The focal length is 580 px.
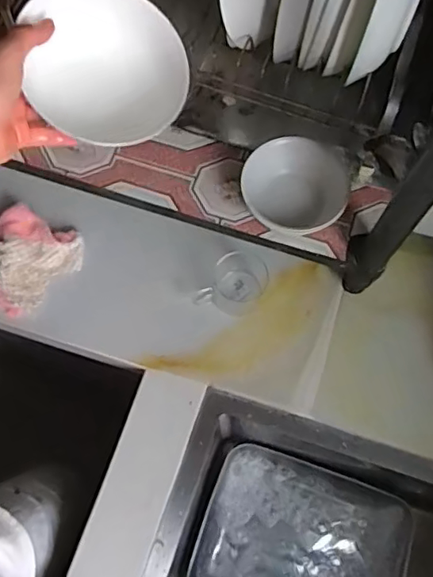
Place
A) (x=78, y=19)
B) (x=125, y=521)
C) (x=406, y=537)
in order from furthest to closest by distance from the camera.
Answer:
(x=406, y=537) > (x=125, y=521) > (x=78, y=19)

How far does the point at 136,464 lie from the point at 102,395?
72.0cm

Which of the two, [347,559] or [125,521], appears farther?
[347,559]

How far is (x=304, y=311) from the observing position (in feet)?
2.185

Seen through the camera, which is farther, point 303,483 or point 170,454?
point 303,483

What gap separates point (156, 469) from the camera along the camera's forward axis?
0.615 m

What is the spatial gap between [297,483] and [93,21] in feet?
2.058

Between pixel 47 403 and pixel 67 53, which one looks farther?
pixel 47 403

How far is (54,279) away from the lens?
0.683m

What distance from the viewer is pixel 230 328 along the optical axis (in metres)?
0.663

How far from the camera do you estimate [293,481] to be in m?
0.804

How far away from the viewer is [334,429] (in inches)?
24.93

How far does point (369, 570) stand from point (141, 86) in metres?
0.657

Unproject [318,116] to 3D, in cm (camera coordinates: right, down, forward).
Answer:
(10.4, -17.6, 58.3)

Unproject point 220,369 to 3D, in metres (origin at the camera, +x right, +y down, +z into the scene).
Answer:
(0.005, 0.090, 0.650)

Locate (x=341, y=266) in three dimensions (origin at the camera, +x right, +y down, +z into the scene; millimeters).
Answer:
(134, -24, 617)

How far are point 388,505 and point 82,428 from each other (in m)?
0.732

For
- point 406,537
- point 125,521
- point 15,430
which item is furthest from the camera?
point 15,430

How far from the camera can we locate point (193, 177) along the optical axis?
2.092 ft

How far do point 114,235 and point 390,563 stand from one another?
55.0 centimetres

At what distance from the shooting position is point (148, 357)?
656mm

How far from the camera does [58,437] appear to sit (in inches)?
50.85

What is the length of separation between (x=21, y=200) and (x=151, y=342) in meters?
0.230
